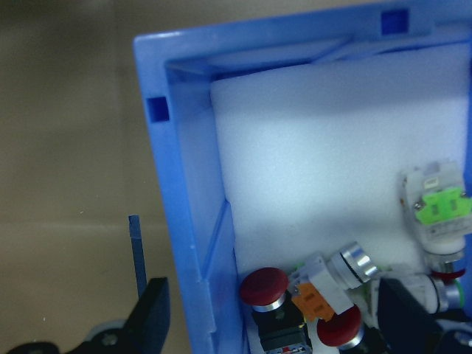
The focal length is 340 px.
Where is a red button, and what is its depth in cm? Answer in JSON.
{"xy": [266, 284], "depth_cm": 25.6}
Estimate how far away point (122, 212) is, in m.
0.308
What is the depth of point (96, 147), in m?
0.295
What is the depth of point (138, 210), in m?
0.305
